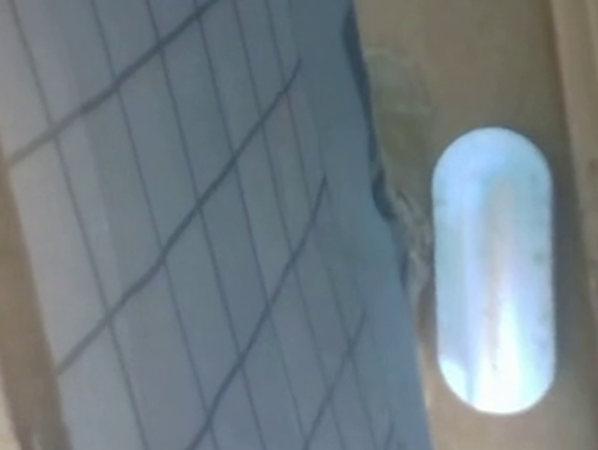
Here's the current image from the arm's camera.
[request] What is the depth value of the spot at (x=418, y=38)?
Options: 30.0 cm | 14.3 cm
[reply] 14.3 cm
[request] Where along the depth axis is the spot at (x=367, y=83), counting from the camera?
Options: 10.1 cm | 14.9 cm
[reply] 14.9 cm
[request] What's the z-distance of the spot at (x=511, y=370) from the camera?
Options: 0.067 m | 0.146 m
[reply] 0.146 m
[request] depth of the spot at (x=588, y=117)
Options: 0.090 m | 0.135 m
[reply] 0.135 m
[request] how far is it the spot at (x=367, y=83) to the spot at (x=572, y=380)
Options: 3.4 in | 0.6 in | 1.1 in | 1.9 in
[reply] 1.9 in
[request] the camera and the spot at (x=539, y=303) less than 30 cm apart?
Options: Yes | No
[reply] Yes
